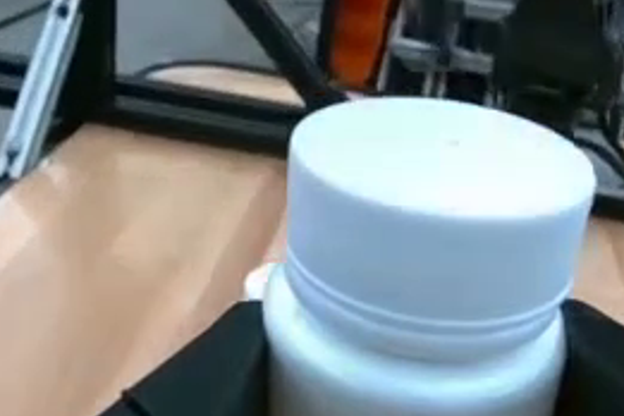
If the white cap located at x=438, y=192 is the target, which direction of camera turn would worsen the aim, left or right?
left

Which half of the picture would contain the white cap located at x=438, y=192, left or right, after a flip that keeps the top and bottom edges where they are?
left

